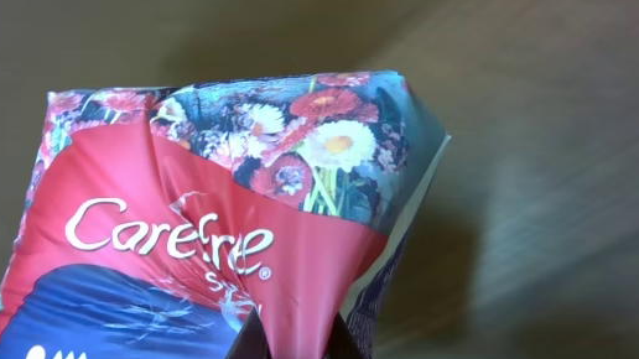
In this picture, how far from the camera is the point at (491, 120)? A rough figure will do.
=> The point at (491, 120) lies at roughly 23 centimeters from the camera.
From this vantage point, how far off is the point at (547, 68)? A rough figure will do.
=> Along the camera's viewing axis, the point at (547, 68) is 22 centimeters out.
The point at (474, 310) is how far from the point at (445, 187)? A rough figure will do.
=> The Euclidean distance from the point at (445, 187) to the point at (474, 310) measures 7 centimeters.
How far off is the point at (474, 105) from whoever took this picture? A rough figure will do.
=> The camera is separated from the point at (474, 105) by 24 centimeters.
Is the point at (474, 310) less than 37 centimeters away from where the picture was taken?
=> Yes
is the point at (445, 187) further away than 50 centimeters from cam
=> No
